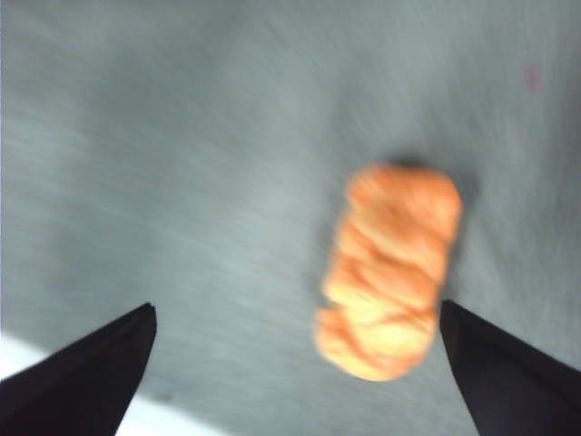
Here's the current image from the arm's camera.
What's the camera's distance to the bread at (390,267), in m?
~0.210 meters
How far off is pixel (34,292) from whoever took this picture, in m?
~0.315 meters
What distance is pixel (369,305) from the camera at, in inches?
~8.3 inches
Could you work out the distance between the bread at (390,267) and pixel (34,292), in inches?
~10.7 inches
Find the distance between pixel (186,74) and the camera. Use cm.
~29.2 centimeters
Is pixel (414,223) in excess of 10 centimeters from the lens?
yep
